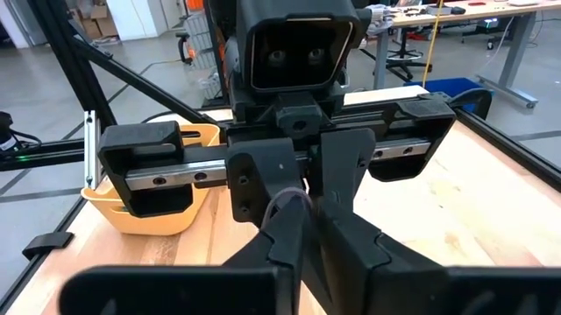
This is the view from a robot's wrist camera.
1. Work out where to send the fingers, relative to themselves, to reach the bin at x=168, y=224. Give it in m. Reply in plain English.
The bin at x=168, y=224 is 0.160 meters to the left, 0.156 meters down and 0.223 meters forward.
